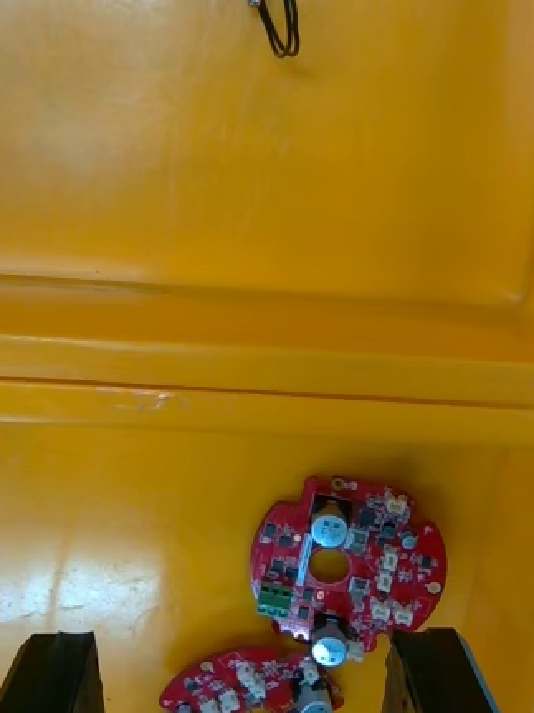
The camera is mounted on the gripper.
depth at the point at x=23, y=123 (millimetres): 245
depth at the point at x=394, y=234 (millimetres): 270
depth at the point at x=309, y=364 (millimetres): 216
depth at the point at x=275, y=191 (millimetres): 261
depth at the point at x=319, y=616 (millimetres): 314
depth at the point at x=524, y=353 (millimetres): 232
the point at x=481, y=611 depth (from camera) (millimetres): 318
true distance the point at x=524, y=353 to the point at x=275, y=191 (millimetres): 113
